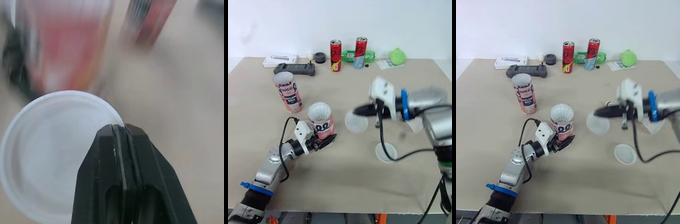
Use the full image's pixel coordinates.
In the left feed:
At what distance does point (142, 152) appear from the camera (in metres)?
0.067

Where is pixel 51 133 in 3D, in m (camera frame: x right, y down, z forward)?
(-0.034, 0.012, 0.100)

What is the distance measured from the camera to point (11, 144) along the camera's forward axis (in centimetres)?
9.1

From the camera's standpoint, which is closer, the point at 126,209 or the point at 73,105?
the point at 126,209

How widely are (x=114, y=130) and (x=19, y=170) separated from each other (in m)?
0.053

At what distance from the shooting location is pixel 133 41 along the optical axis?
0.310 metres

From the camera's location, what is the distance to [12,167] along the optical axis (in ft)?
0.294

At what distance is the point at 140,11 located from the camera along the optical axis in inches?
10.68

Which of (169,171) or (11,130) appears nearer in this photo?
(169,171)

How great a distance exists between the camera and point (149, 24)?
280 millimetres

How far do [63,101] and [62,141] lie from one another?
0.073ft

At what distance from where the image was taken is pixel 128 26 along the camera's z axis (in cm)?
29.7

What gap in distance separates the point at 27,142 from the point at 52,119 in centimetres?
1.7

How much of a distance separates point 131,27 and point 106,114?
0.239 metres

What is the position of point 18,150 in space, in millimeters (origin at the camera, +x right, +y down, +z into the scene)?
(-49, 20, 93)

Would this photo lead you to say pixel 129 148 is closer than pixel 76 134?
Yes

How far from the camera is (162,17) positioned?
27.6cm

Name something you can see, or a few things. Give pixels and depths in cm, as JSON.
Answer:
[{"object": "translucent round plastic lid", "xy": [46, 149], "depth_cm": 9.9}]
